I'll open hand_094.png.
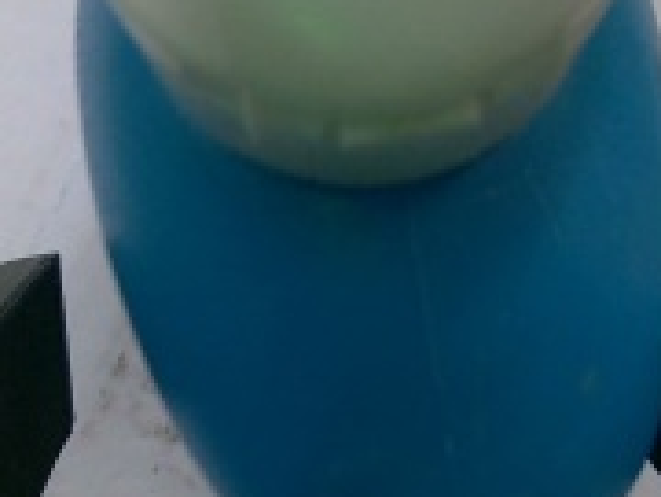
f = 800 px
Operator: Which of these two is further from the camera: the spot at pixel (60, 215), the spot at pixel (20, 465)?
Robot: the spot at pixel (60, 215)
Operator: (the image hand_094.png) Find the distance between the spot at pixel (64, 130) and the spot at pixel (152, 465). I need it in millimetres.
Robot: about 106 mm
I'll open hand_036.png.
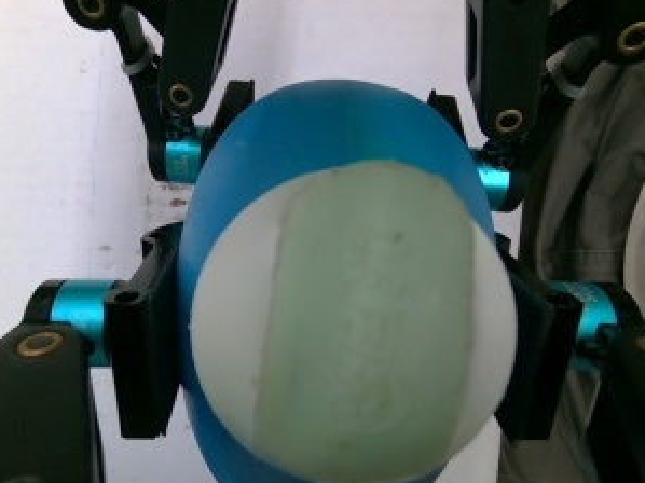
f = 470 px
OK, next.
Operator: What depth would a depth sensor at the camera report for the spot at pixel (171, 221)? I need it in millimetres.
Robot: about 319 mm
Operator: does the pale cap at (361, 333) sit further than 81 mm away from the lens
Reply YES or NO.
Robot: NO
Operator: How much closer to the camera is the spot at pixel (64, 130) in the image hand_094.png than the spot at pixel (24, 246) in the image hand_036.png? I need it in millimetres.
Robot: 66 mm
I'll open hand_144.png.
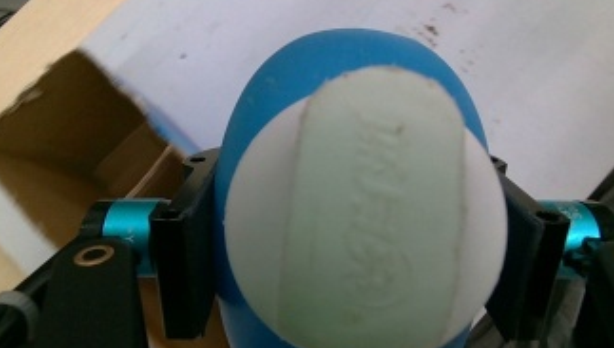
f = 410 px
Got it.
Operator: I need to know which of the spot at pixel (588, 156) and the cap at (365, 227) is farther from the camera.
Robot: the spot at pixel (588, 156)
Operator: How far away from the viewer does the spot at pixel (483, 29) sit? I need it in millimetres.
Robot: about 445 mm
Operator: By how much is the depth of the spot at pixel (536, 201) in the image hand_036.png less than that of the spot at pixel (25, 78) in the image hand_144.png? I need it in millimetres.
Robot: 78 mm
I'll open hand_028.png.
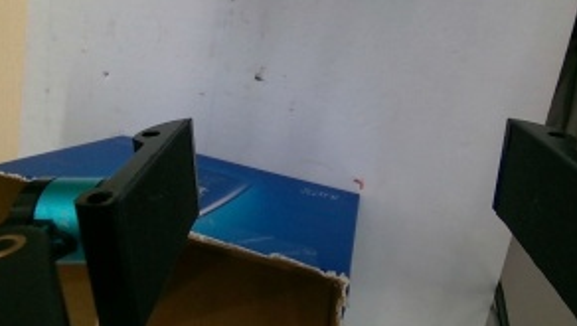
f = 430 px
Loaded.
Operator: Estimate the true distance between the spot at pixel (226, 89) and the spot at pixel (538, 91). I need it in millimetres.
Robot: about 278 mm
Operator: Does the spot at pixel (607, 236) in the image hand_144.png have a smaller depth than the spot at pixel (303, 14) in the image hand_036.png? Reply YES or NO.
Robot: YES
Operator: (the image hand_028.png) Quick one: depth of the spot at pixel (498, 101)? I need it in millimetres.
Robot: about 361 mm
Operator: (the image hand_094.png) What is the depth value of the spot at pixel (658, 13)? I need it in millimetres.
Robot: about 244 mm
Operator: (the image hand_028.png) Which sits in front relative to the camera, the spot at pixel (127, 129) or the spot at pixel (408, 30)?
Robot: the spot at pixel (408, 30)
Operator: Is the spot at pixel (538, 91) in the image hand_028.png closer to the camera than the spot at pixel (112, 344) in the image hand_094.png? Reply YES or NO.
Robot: NO
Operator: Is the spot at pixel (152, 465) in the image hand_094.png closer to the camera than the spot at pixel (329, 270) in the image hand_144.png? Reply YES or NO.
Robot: NO
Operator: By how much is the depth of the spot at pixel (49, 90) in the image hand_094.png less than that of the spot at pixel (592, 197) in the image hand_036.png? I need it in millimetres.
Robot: 113 mm
